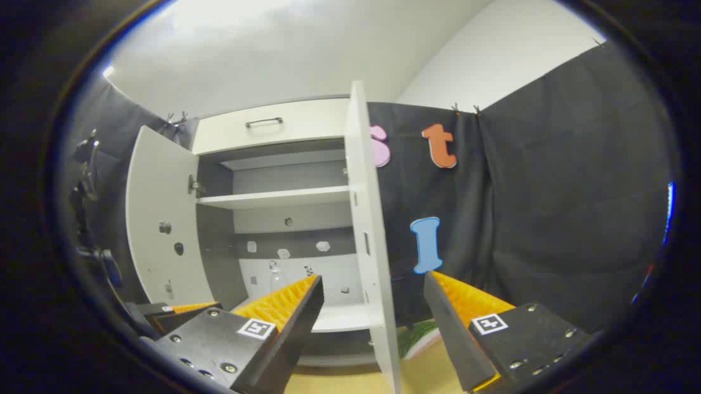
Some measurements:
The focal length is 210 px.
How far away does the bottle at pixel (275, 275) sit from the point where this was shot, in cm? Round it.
Approx. 68cm.
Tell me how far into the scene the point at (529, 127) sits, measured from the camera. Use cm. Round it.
Approx. 63cm.
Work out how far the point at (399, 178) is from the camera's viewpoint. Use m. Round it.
Approx. 0.85m.
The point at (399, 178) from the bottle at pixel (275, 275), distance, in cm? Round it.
Approx. 68cm.
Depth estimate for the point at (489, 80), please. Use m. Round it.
Approx. 0.93m.
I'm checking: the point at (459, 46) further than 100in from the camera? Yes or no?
No.
